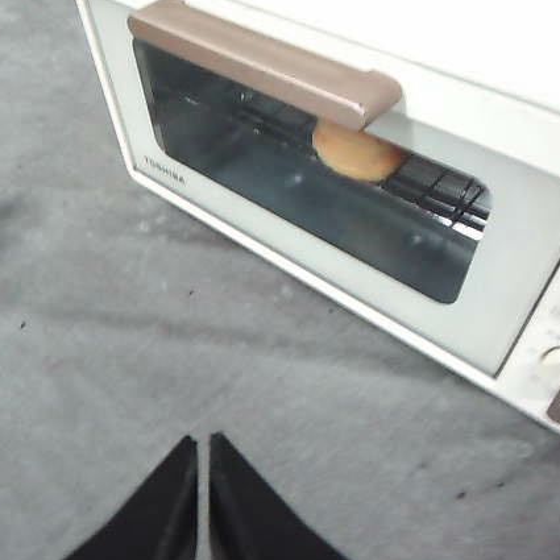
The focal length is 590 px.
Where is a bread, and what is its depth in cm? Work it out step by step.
Position in the image: (355, 154)
Edges: (313, 140), (395, 168)
Size in the image = √((395 - 313)² + (168 - 140)²) = 87 px
Real size ≈ 4.6 cm
Distance = focal length × real size / size in the image = 590 × 4.6 / 87 = 31.2 cm
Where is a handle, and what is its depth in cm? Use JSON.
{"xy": [343, 95], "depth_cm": 23.0}
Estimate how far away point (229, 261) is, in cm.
43.4
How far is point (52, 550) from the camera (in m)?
0.33
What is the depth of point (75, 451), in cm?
36.4
